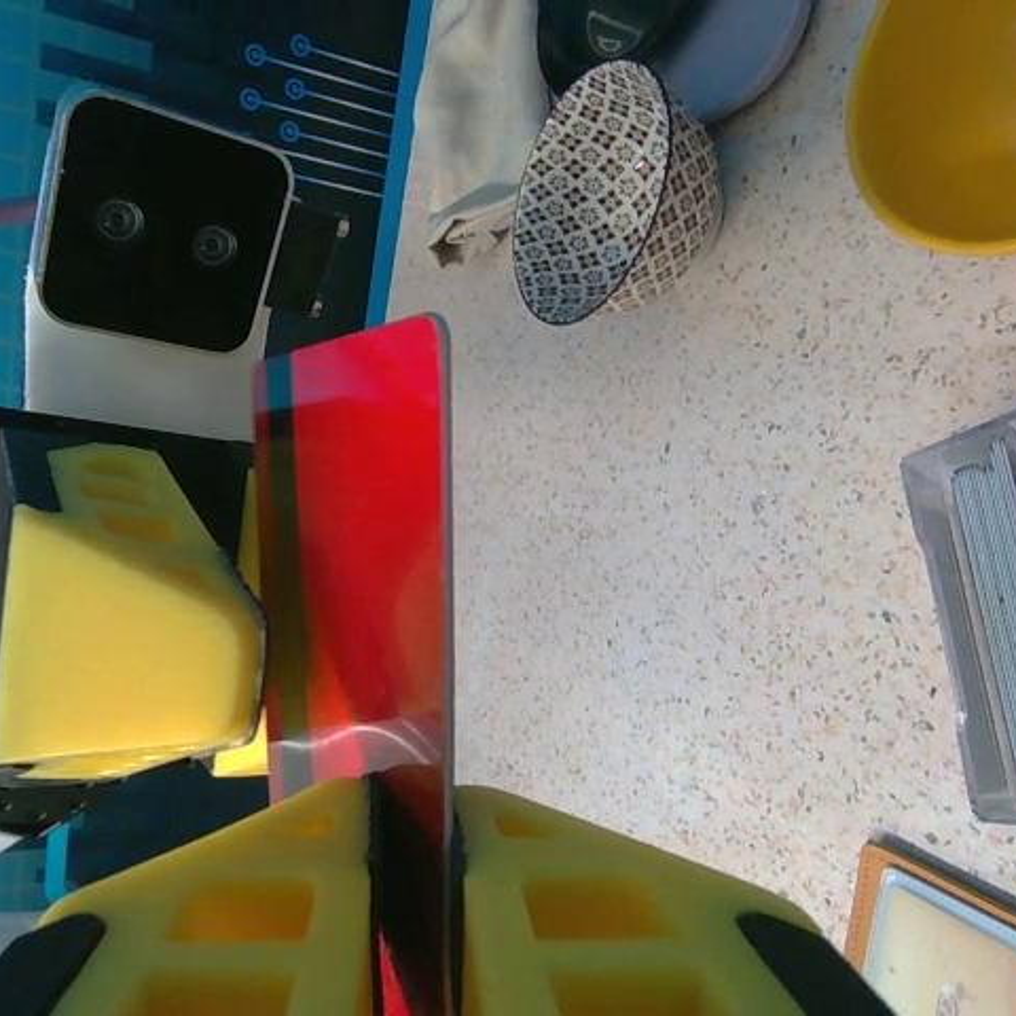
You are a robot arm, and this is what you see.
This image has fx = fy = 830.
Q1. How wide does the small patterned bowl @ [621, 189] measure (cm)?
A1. Approximately 11.4 centimetres.

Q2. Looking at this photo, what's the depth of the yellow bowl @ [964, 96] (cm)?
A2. Maybe 24.5 centimetres.

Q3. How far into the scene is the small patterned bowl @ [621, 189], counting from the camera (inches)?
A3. Looks like 16.4 inches.

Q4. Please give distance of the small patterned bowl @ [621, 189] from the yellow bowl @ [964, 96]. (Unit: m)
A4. roughly 0.185 metres

